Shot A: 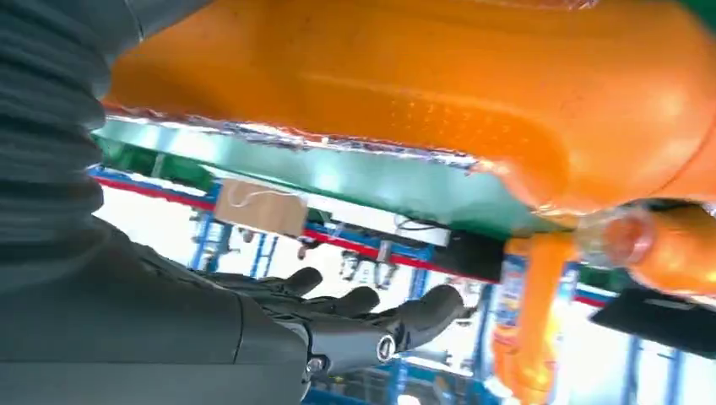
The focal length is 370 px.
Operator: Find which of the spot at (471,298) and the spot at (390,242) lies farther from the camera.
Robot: the spot at (471,298)
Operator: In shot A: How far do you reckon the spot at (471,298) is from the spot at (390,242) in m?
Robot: 1.82 m
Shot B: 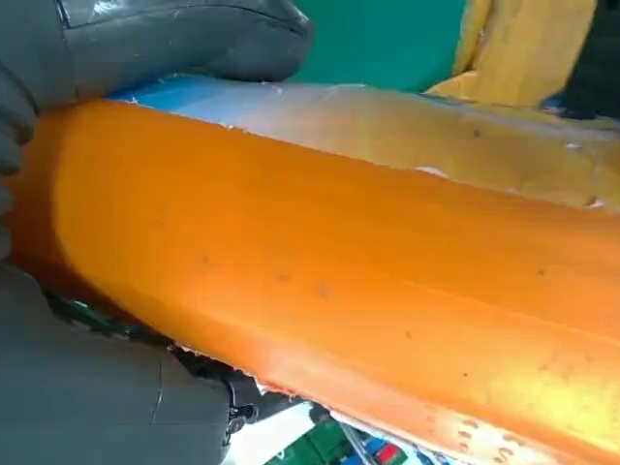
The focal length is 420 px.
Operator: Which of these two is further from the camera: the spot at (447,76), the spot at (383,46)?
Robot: the spot at (447,76)
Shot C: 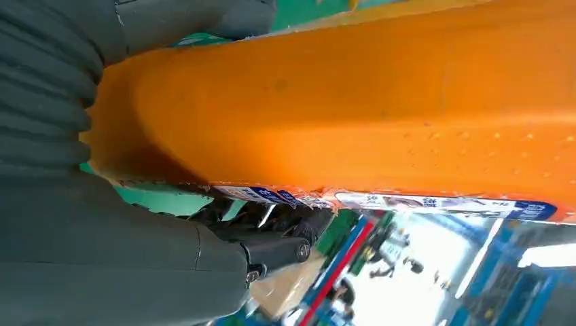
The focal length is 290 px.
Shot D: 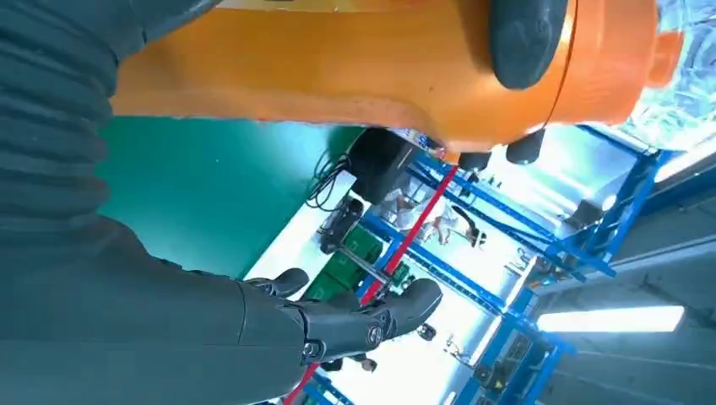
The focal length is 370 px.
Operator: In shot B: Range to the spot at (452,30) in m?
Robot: 0.33 m
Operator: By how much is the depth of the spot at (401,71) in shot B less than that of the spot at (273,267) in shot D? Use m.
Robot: 0.55 m
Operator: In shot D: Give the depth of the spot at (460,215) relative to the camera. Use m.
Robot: 3.69 m
